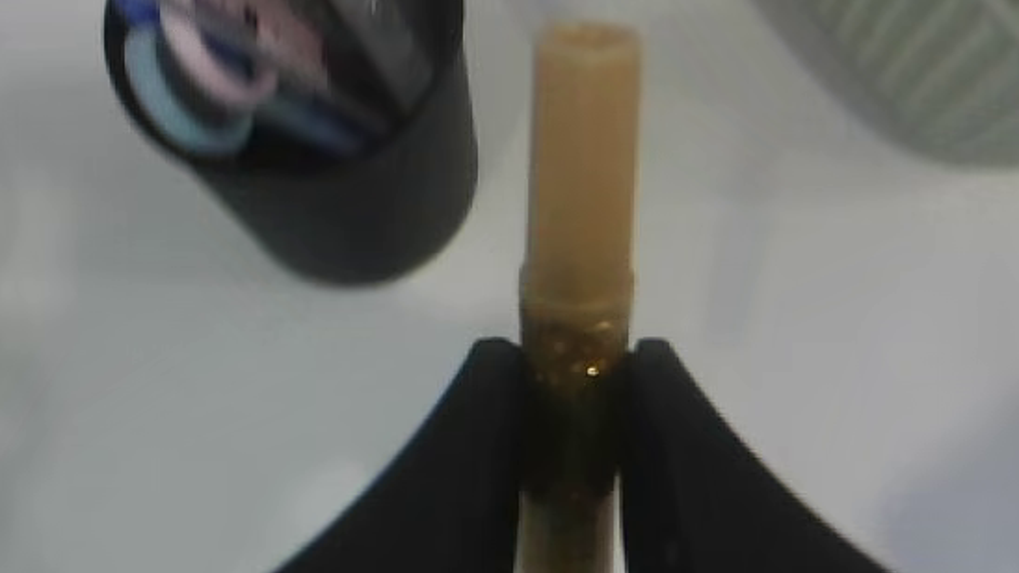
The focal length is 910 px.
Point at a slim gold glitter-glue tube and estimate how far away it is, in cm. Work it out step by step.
Pixel: (577, 276)
Opposite edges: (523, 330), (627, 334)
Apparent size = √((627 - 523)² + (334 - 330)²) = 104 px
Real size ≈ 1.2 cm
Depth = focal length × real size / apparent size = 910 × 1.2 / 104 = 10.5 cm
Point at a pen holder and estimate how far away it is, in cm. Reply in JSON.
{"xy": [365, 216], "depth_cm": 24.3}
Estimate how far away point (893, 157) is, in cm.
31.3
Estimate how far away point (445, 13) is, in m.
0.220
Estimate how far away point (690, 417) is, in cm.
9.6
